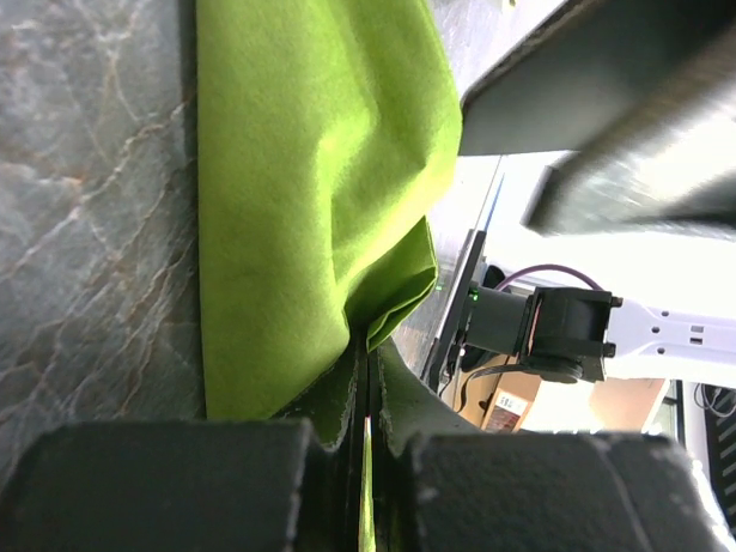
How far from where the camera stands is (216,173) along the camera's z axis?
0.225 ft

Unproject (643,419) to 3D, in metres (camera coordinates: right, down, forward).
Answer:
(0.599, 0.313, 1.001)

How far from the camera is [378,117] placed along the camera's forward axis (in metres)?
0.090

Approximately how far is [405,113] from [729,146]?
55 millimetres

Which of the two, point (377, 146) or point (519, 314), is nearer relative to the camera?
point (377, 146)

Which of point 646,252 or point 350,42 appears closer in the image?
point 350,42

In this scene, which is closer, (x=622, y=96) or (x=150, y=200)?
(x=150, y=200)

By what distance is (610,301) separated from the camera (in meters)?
0.418

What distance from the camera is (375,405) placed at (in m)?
0.087

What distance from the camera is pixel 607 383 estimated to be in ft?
3.705

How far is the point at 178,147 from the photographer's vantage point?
6.5 centimetres

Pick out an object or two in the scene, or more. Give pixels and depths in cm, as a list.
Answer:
- folded green napkin [309, 170]: 7.2 cm

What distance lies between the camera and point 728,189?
0.085 metres

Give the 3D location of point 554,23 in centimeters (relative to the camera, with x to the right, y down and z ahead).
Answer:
(3.7, -4.9, 9.1)

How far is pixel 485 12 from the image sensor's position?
0.774 feet

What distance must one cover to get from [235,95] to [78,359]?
40 mm

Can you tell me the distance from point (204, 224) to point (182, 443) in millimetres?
44

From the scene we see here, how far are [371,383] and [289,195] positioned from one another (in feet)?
0.151
